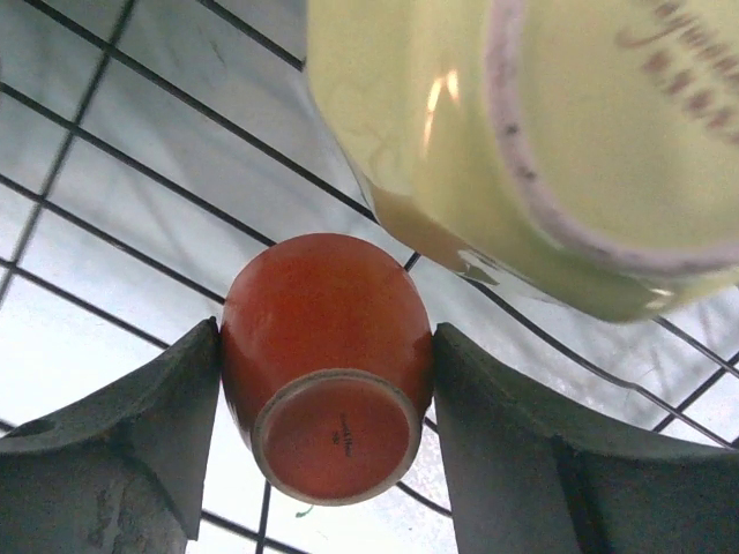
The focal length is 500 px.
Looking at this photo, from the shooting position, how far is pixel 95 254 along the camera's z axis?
0.588 feet

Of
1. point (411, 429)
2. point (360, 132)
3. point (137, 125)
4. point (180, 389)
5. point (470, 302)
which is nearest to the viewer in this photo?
point (360, 132)

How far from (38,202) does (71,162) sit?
0.77 inches

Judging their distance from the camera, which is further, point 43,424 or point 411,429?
point 411,429

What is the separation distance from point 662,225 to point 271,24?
13.3 cm

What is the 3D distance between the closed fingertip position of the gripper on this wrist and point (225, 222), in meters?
0.060

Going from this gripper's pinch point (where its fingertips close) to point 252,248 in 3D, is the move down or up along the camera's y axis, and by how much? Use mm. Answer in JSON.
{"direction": "up", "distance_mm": 28}

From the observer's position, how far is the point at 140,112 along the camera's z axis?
159 millimetres

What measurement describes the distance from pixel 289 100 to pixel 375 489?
11.9 centimetres

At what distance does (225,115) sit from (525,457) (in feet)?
0.450

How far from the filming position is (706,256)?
5.7 cm

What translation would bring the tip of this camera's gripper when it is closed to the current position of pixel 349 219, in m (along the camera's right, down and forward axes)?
(0.005, -0.038, 0.034)

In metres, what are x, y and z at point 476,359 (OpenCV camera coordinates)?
(0.024, 0.019, 0.114)

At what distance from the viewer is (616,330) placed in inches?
8.49

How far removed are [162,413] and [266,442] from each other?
1.27 inches

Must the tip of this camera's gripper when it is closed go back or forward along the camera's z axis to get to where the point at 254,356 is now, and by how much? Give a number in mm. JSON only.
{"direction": "back", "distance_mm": 32}

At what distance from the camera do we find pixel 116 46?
0.148m

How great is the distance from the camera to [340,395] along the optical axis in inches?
4.42

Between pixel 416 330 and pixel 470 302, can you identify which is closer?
pixel 416 330

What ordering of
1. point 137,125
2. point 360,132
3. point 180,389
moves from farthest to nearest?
point 137,125 → point 180,389 → point 360,132

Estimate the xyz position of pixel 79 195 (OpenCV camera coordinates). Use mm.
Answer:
(-103, -29, 169)

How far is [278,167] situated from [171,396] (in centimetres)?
10.0

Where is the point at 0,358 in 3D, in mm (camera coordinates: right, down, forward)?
(-152, 34, 193)

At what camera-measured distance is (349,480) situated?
0.122 metres

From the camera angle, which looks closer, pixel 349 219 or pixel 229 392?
pixel 229 392

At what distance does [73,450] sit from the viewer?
5.8 cm

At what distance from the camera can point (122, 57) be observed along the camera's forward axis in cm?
14.9
